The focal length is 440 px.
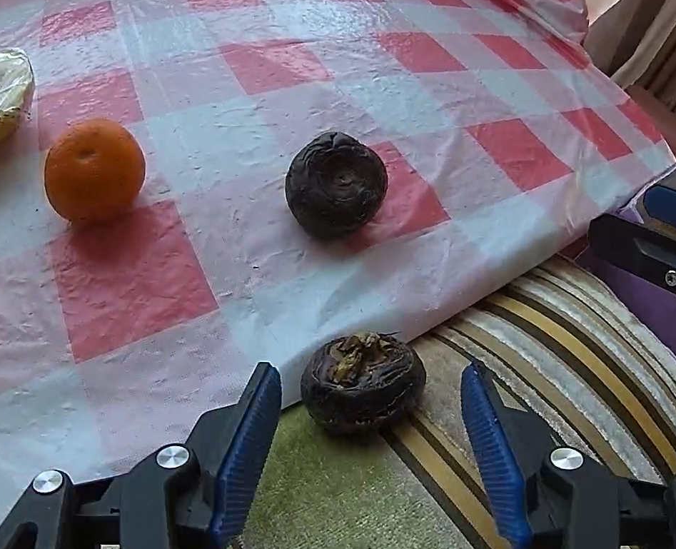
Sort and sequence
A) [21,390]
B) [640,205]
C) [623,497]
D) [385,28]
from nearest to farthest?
[623,497] → [21,390] → [640,205] → [385,28]

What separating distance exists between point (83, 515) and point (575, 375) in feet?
0.541

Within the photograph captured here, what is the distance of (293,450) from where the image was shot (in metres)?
0.126

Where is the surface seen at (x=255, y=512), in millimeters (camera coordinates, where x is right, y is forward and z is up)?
(-24, 107, -65)

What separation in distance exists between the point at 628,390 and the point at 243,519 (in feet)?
0.508

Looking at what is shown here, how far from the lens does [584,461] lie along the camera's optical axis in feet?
0.226

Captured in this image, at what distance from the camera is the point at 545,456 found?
72 mm

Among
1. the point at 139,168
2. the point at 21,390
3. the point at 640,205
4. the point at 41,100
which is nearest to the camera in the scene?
the point at 21,390

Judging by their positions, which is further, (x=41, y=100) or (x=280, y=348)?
(x=41, y=100)

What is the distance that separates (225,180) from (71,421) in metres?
0.117

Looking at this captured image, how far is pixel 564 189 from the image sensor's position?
0.782 ft

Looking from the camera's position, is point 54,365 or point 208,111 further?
point 208,111

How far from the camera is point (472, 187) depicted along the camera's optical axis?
0.715 feet

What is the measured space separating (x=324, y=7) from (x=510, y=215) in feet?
0.736

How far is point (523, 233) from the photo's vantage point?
0.679 feet

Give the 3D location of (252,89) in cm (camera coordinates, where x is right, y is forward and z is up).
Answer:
(-4.8, 22.4, 10.1)

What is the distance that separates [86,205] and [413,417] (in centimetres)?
13.7

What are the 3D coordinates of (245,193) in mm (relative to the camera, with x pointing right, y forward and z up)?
(-40, 184, 34)

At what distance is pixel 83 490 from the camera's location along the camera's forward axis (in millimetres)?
72

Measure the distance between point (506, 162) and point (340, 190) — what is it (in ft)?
0.406

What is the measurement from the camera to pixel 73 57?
8.41 inches

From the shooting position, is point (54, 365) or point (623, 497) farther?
point (54, 365)

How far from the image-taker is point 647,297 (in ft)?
0.755
